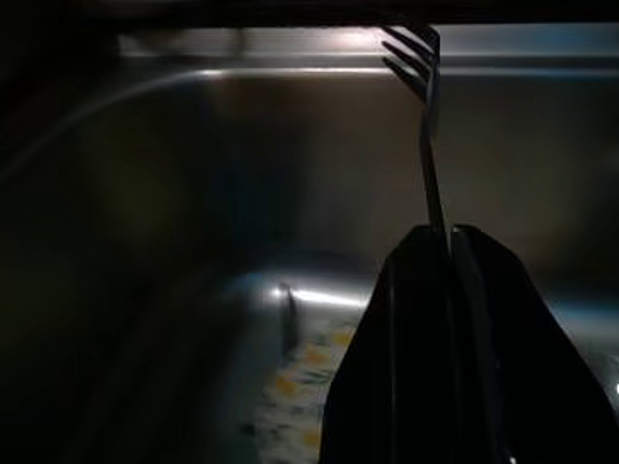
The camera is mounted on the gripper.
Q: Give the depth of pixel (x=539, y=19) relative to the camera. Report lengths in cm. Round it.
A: 34
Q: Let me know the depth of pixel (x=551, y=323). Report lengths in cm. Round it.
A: 8
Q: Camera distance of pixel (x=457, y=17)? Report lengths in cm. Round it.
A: 36
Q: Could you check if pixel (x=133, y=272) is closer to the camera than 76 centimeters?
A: Yes.
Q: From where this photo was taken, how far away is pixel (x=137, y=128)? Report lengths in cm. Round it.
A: 43
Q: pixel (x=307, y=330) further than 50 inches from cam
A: No.
